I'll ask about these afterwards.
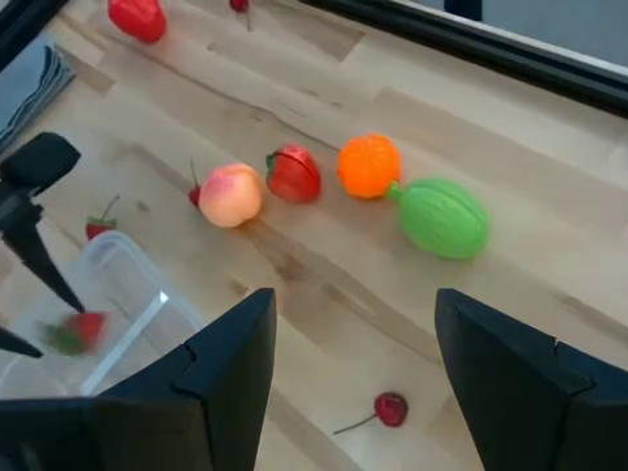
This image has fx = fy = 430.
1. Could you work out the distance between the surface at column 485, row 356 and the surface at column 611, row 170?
295 mm.
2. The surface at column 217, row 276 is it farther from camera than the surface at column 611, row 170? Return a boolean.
True
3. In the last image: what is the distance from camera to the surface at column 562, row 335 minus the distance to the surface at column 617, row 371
210 mm.
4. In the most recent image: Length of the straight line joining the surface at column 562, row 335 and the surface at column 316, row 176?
213 mm.
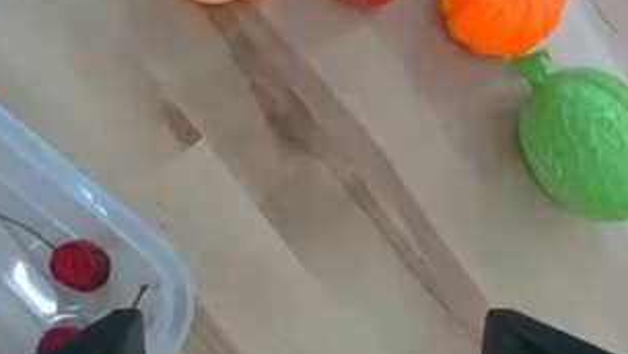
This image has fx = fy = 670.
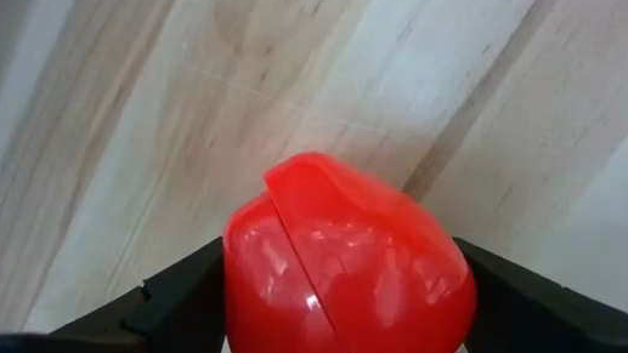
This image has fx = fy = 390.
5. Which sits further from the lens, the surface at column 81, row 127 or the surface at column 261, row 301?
The surface at column 81, row 127.
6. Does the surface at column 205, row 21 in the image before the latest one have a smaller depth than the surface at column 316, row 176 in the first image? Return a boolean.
True
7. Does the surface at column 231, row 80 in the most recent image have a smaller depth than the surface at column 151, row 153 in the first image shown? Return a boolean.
True
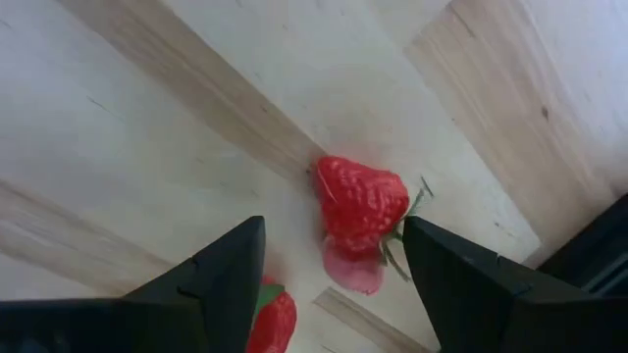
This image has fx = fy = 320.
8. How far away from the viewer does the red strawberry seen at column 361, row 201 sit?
105 mm.
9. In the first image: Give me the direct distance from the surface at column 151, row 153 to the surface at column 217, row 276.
169 mm.
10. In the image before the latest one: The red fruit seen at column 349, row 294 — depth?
77 mm.
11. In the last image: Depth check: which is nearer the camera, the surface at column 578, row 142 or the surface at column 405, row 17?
The surface at column 405, row 17.
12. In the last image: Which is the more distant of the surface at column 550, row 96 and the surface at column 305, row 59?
The surface at column 550, row 96.
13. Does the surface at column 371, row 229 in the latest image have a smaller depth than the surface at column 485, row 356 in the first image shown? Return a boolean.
False
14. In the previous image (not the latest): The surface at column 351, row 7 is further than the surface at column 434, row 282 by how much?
25 mm.
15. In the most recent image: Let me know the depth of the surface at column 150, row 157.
106 mm.
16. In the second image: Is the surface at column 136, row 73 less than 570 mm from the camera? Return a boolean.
True
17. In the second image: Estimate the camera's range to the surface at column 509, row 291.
310 mm.
